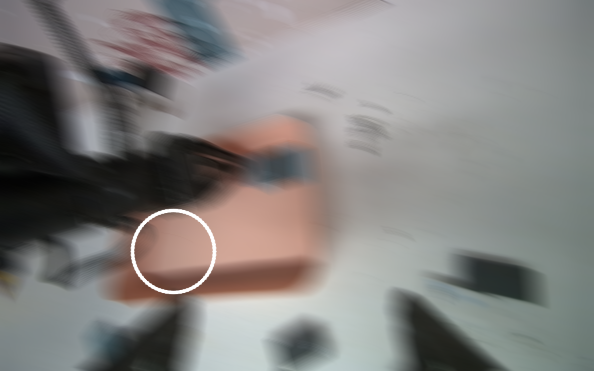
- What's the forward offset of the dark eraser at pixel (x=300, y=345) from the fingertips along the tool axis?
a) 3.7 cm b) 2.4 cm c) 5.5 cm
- c)
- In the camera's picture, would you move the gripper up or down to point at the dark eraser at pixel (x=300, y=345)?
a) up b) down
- b)
